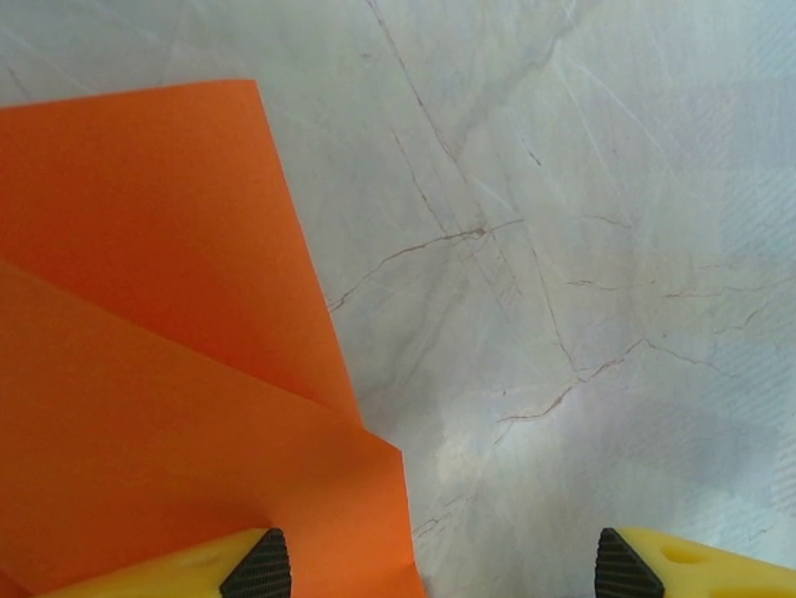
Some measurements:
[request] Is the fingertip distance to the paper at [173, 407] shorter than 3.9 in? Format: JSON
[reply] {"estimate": true}
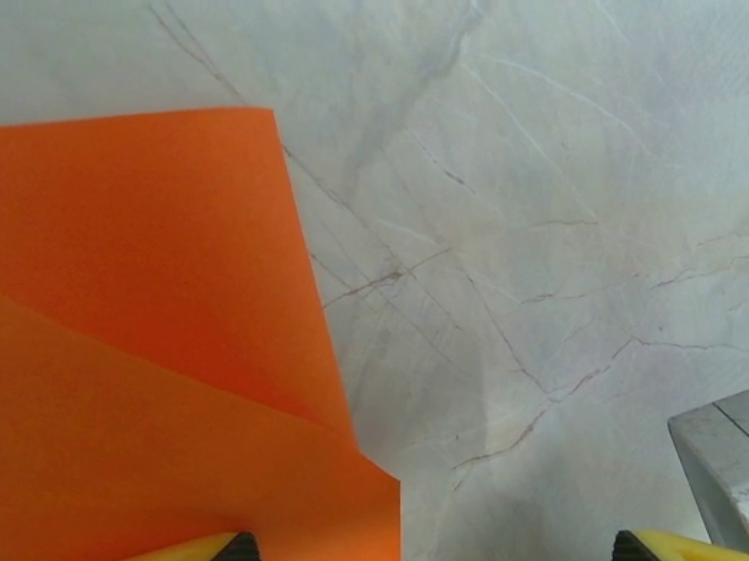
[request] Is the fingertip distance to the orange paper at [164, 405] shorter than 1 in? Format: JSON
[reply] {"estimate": false}
